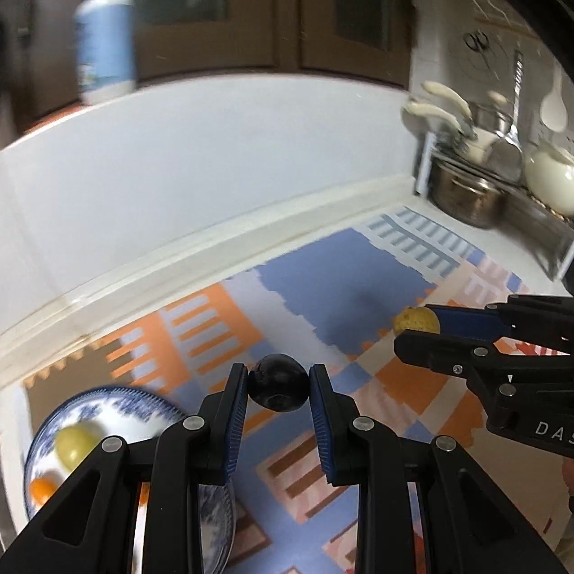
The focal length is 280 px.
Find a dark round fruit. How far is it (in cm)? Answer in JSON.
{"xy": [277, 378], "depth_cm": 11.4}
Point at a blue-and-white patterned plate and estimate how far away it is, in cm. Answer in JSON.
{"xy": [135, 415], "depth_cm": 21.0}
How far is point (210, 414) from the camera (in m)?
0.084
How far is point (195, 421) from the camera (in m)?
0.075
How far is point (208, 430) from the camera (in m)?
0.074
